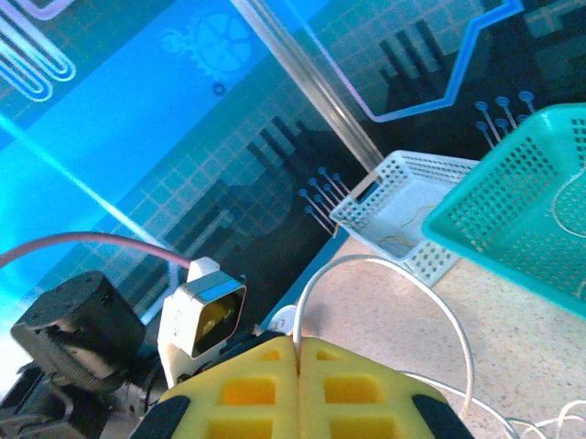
point 545,394 observed depth ... 36.1 cm
point 141,100 observed depth ... 69.0 cm
point 427,325 observed depth ... 51.6 cm
point 405,395 observed depth ... 6.3 cm
point 208,163 observed depth ... 75.6 cm
